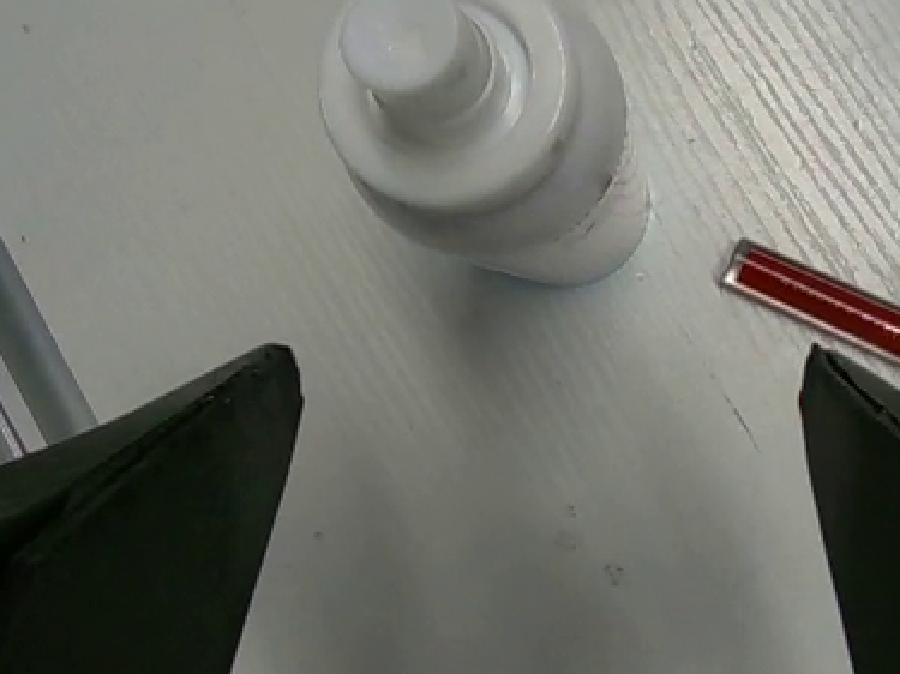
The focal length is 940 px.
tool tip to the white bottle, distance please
2.1 inches
